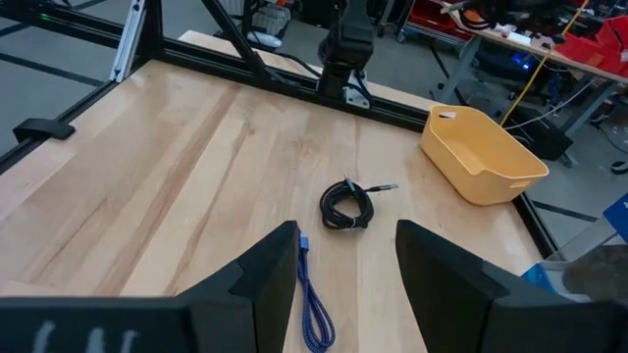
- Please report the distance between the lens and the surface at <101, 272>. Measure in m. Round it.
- approximately 0.3 m
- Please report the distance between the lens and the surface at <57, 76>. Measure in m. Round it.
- approximately 1.8 m
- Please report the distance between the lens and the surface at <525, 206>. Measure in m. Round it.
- approximately 0.5 m
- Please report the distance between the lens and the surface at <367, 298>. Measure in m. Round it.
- approximately 0.3 m
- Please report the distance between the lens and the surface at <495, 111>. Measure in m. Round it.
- approximately 3.0 m
